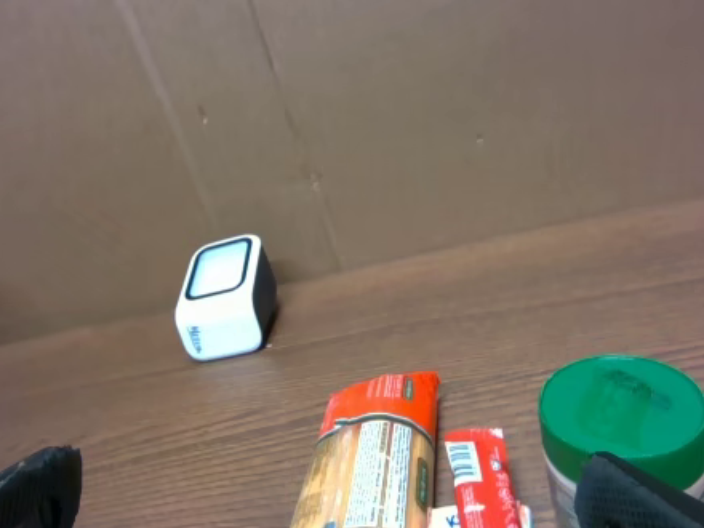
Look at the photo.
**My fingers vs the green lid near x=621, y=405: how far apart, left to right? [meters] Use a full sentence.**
The arm's lateral step to align the jaws with the green lid near x=621, y=405 is 0.124 m to the right.

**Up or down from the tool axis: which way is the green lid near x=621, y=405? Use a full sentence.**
For pointing at the green lid near x=621, y=405, the required vertical shift in gripper coordinates is down.

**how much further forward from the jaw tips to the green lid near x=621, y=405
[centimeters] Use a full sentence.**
To be level with the green lid near x=621, y=405, the gripper must still advance 11.0 cm.

